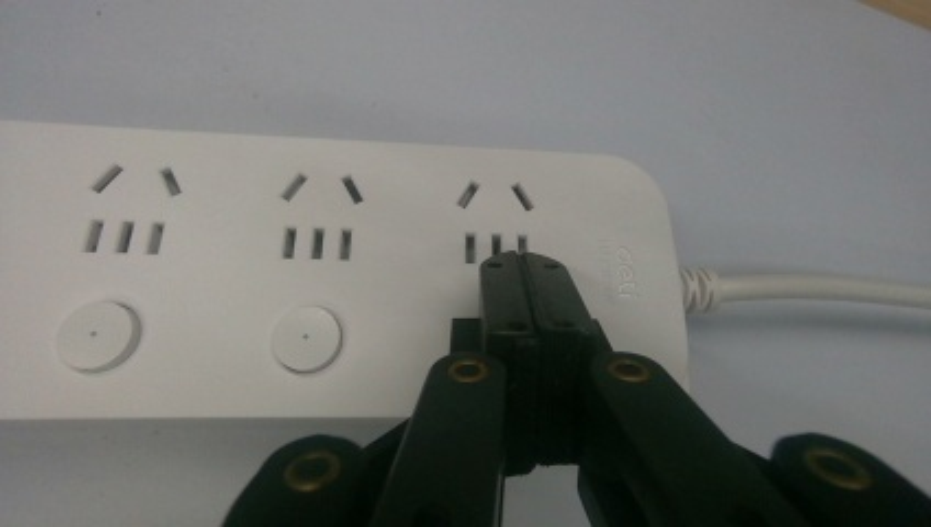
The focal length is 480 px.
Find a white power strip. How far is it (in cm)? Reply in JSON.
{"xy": [240, 271], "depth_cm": 10.6}
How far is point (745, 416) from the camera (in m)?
0.140
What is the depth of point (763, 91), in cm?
18.3
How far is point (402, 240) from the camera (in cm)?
11.3
